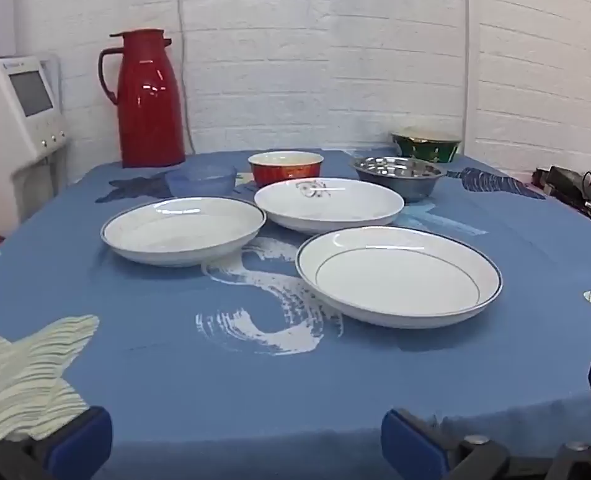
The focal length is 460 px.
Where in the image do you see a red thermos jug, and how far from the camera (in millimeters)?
[145, 98], 876 millimeters

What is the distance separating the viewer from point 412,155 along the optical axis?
3.184 ft

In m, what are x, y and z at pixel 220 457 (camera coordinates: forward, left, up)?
(0.233, 0.040, -0.119)

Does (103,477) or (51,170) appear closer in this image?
(103,477)

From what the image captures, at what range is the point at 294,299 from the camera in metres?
0.388

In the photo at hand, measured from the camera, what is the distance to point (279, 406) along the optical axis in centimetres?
26.4

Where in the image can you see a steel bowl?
(397, 177)

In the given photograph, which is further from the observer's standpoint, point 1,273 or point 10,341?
point 1,273

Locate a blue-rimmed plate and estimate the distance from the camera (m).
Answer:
[399,278], 0.408 m

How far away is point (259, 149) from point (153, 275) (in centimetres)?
67.2

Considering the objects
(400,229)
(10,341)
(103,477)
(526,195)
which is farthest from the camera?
(526,195)

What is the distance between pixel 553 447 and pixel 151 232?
1.481 feet

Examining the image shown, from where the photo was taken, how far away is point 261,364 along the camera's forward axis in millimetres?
303

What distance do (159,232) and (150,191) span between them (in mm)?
237

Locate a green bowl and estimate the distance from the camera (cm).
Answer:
(425, 144), 94.1 cm

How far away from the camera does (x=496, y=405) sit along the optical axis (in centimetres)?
26.1

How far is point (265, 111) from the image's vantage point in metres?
1.031

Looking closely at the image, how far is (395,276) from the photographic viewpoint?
16.19 inches

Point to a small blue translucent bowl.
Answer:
(202, 179)

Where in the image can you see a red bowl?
(286, 166)

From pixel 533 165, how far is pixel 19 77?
49.82 inches

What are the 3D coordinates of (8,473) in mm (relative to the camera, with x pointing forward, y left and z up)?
(67, 54, -43)

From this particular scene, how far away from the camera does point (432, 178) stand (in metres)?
0.624
